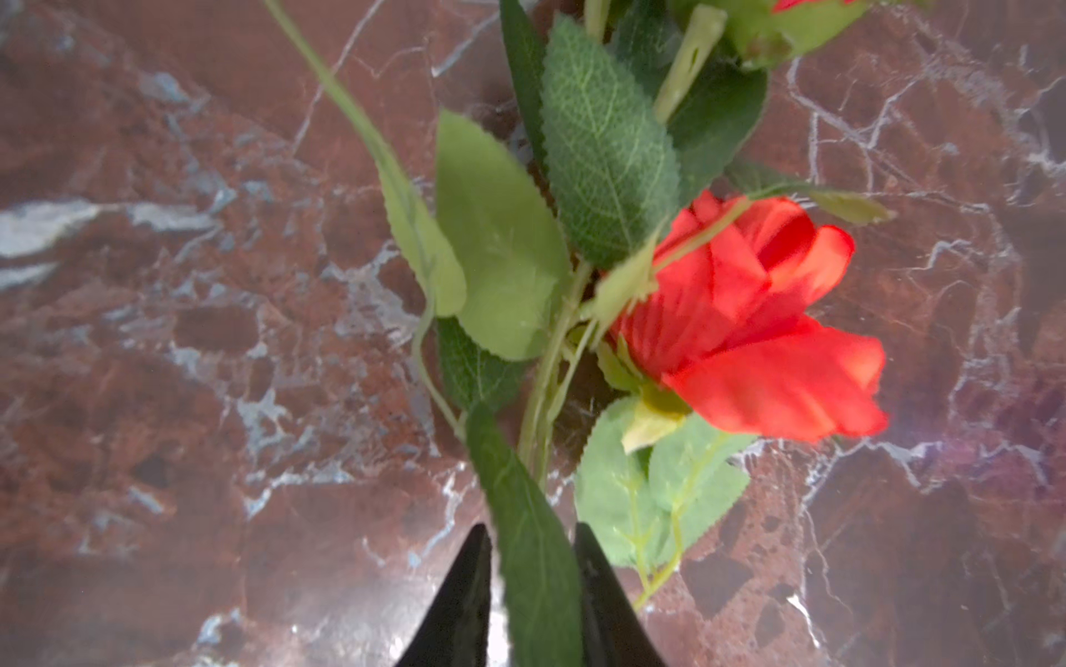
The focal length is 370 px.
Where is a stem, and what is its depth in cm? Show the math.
Location: (738, 209)
Edges: (656, 273), (749, 200)
Apparent size = √((749 − 656)² + (273 − 200)²) = 118 px
Actual size ≈ 2.8 cm
Depth = focal length × actual size ÷ apparent size = 370 × 2.8 ÷ 118 = 8.8 cm
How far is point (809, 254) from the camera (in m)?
0.09
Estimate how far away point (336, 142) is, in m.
0.11
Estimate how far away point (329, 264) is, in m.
0.11
